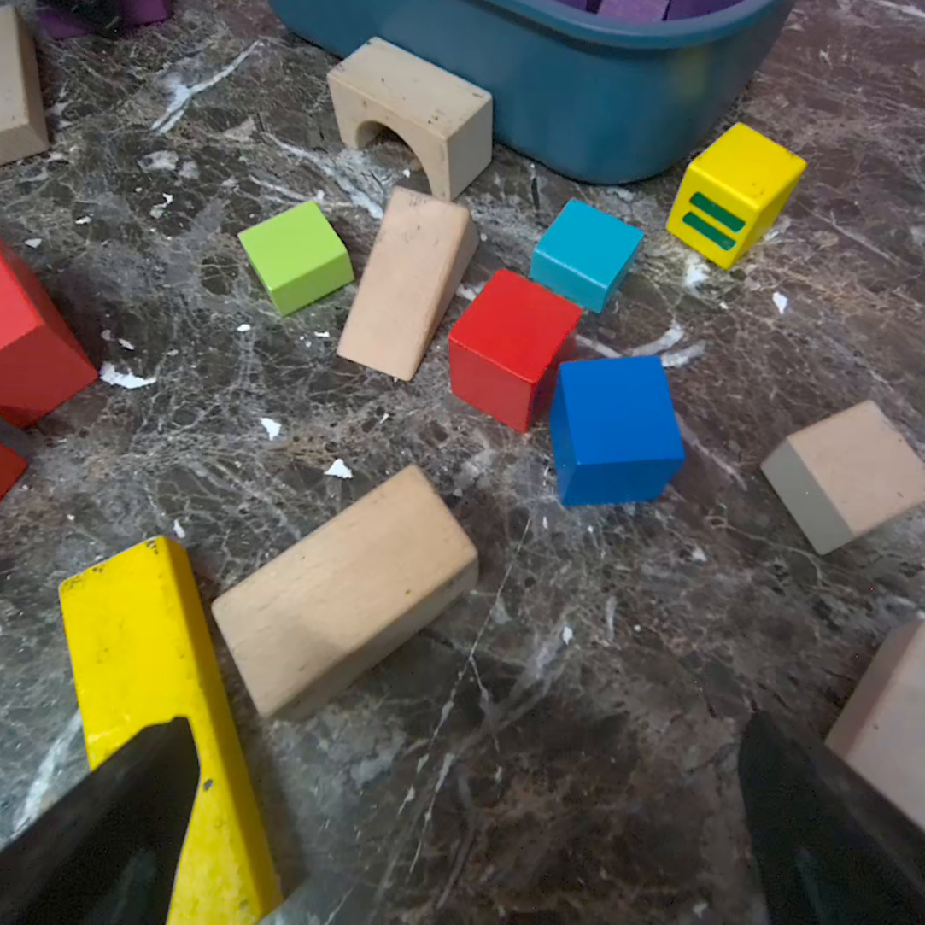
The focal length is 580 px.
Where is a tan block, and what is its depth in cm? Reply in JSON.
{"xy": [346, 591], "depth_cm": 13.8}
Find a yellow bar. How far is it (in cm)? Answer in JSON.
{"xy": [150, 699], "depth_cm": 14.2}
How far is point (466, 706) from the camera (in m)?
0.15
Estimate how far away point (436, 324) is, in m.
0.20
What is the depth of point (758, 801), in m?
0.09
